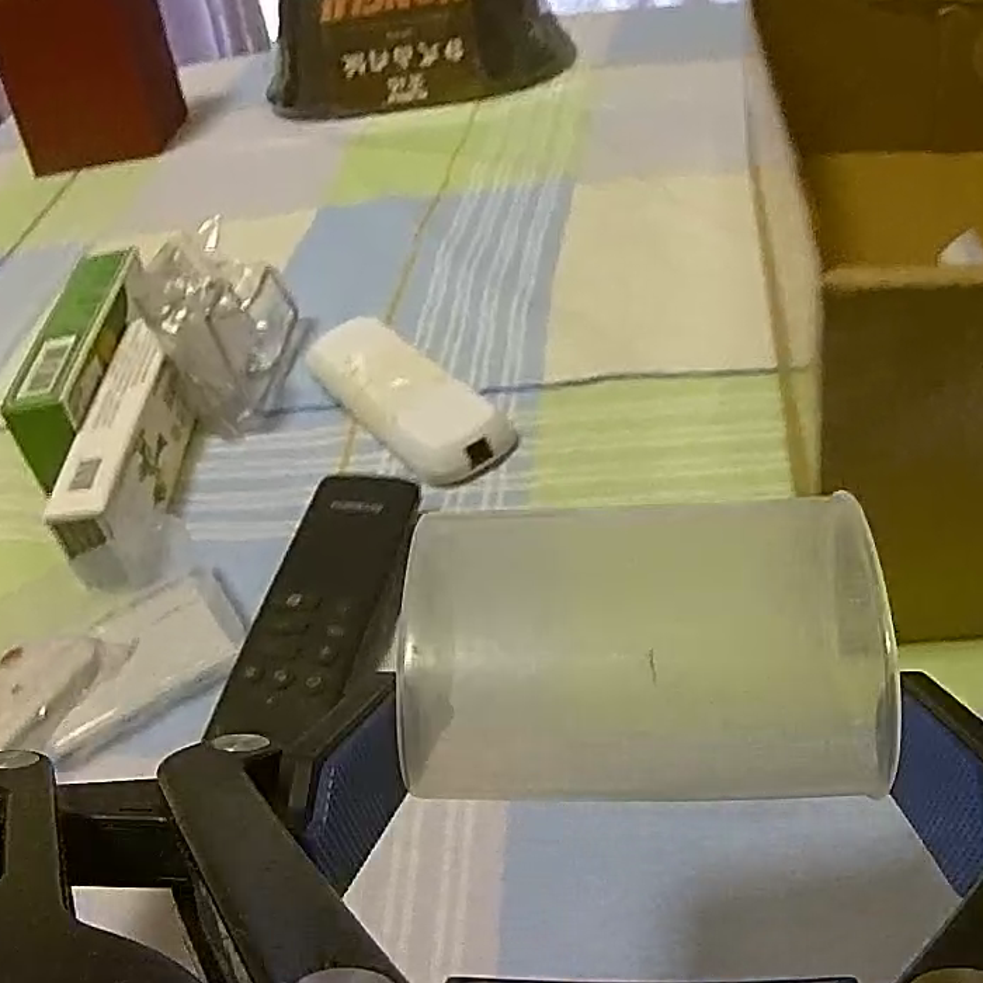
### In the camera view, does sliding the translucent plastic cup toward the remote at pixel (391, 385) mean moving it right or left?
left

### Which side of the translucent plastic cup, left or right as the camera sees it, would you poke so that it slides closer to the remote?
right

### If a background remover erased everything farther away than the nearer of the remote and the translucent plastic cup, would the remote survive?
no

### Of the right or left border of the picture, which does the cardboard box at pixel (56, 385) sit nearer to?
left

